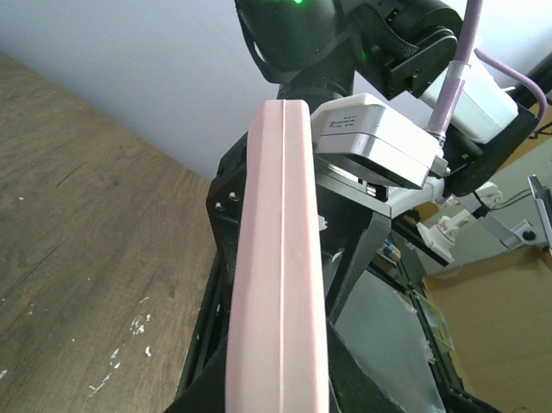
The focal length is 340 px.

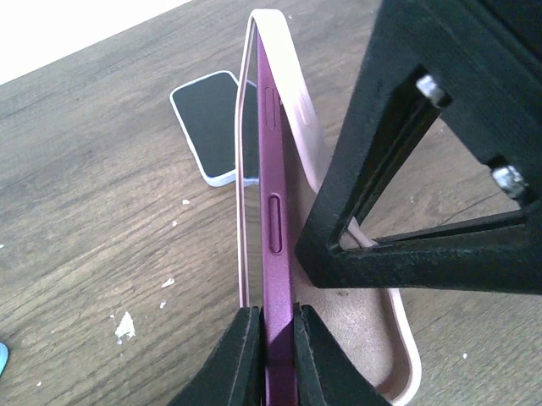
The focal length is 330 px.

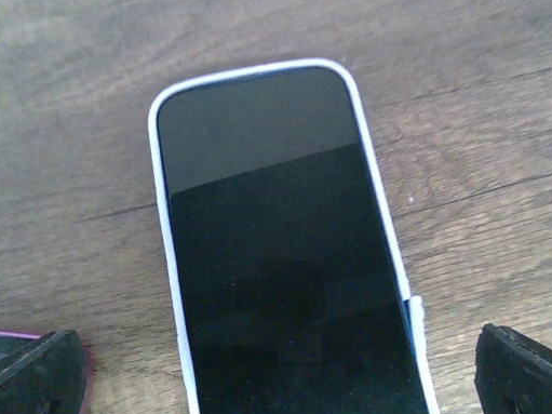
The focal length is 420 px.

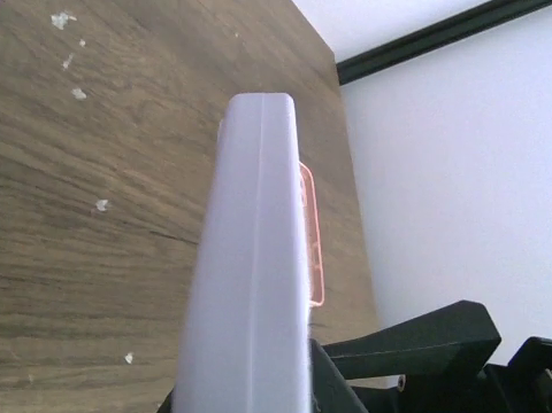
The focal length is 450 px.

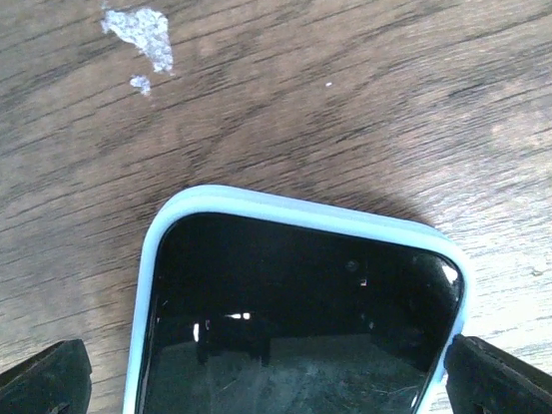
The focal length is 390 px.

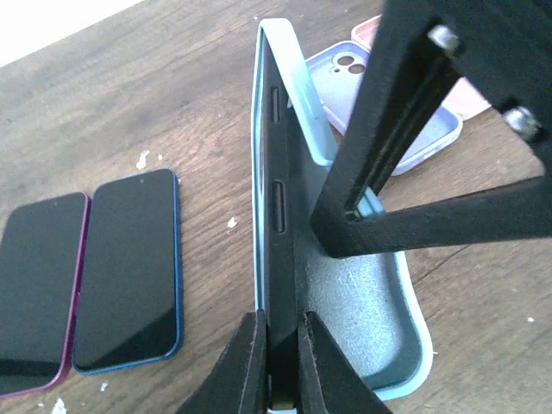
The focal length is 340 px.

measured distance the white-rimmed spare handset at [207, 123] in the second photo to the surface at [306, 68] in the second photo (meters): 0.132
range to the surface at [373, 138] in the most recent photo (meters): 0.084
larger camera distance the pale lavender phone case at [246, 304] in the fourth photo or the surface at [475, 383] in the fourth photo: surface at [475, 383] in the fourth photo
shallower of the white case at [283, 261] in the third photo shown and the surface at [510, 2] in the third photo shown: white case at [283, 261] in the third photo shown
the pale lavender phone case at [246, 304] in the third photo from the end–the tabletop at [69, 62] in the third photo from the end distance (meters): 0.246
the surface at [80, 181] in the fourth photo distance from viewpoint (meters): 0.242
